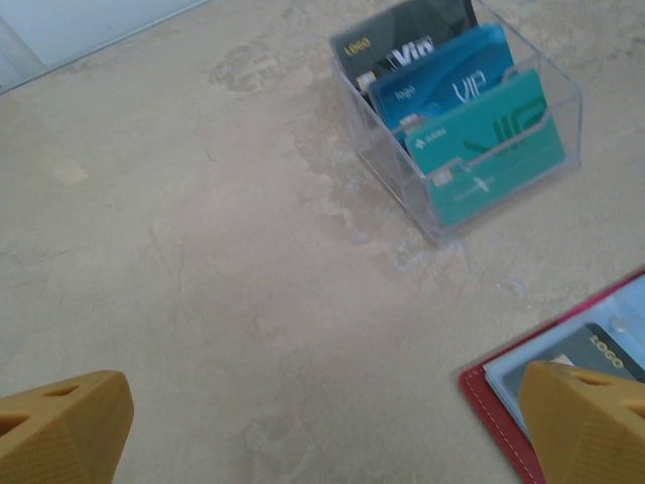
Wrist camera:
Is the red card holder at (482, 398) still farther away than 1 inch along the line the tool tip is pointing? Write 1 for yes and 0 for no.
1
Find the left/right offset of the red card holder at (482, 398) relative to the tips of the gripper.
right by 2.9 inches
Does the robot need to move its hand up or down, as its camera sees things, to point at the red card holder at (482, 398)?
down
